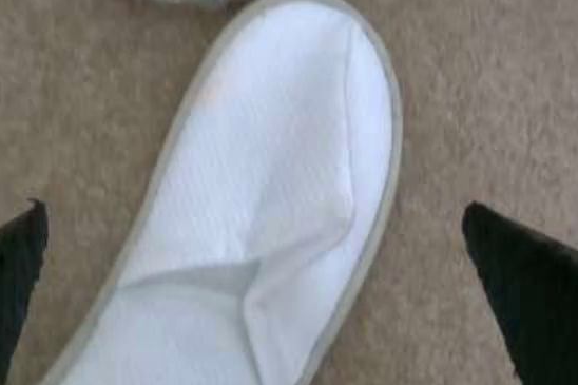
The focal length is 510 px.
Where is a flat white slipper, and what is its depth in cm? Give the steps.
Pixel: (236, 288)
Endpoints: (110, 275), (309, 383)
Apparent size = sqrt((309 - 110)^2 + (383 - 275)^2) = 226 px
True size: about 9.6 cm
Depth = focal length * true size / apparent size = 510 * 9.6 / 226 = 21.7 cm
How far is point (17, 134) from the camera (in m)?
0.258
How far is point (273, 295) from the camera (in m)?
0.219
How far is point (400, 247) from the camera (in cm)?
26.7
